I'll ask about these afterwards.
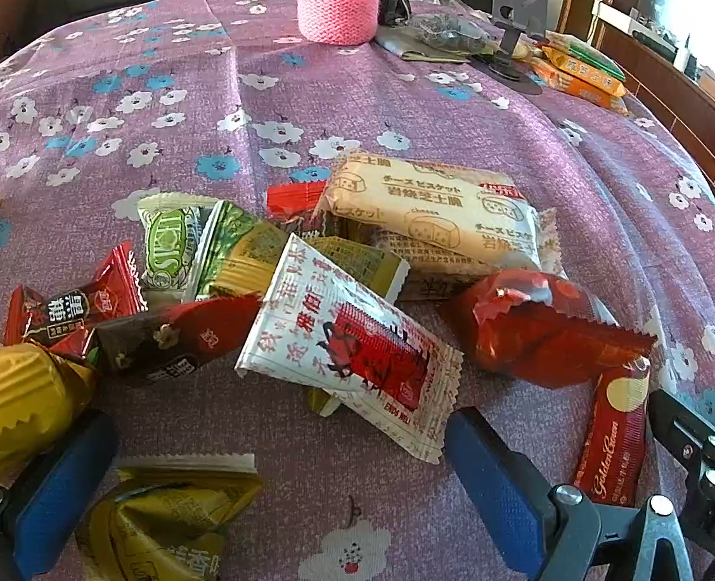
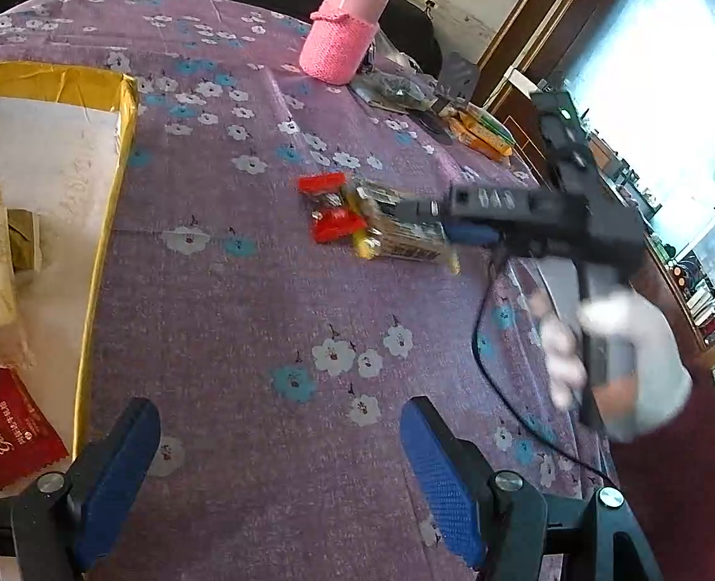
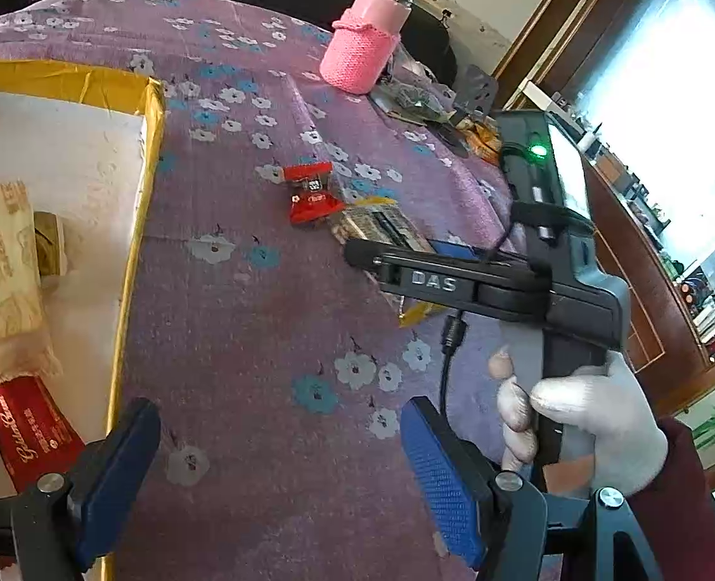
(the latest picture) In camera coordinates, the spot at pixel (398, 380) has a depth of 22.1 centimetres.
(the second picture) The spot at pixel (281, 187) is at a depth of 27.0 centimetres.
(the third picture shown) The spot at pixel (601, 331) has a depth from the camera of 14.0 centimetres.
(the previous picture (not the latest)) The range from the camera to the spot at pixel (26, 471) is 8.9 centimetres.
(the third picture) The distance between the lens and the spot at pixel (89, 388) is 12.5 centimetres.
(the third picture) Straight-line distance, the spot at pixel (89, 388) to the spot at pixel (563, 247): 20.6 centimetres.
